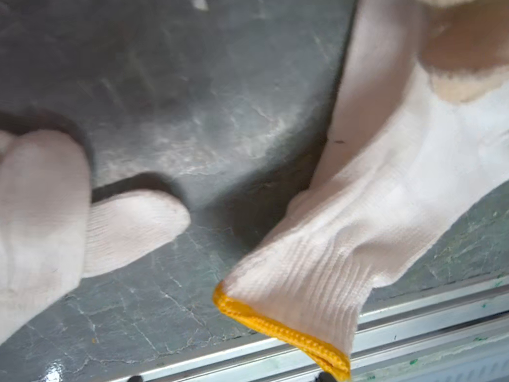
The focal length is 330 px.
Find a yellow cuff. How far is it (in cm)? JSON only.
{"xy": [283, 330], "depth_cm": 14.6}
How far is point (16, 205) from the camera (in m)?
0.125
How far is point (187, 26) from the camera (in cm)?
11.8
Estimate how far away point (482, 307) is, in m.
0.243
